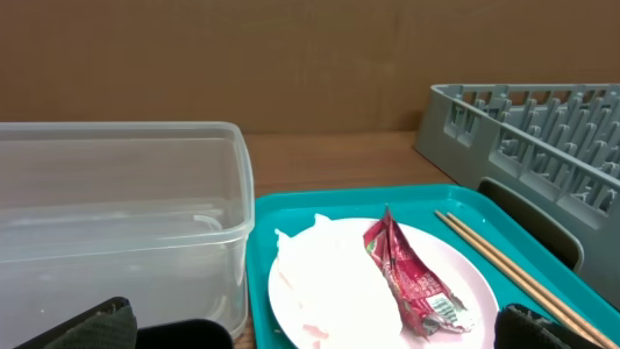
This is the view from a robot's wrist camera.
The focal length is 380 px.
### How far from the camera would you say the spot at pixel (241, 292) is?
[A] 52 cm
[B] 26 cm
B

### Check whether the distance from the camera to the spot at pixel (125, 308) exceeds 4 cm.
[A] No
[B] Yes
B

### What's the depth of the spot at pixel (147, 82) in this frame?
[A] 79 cm
[B] 55 cm
B

### Let me know the depth of the spot at pixel (136, 77).
[A] 96 cm
[B] 54 cm
[C] 31 cm
B

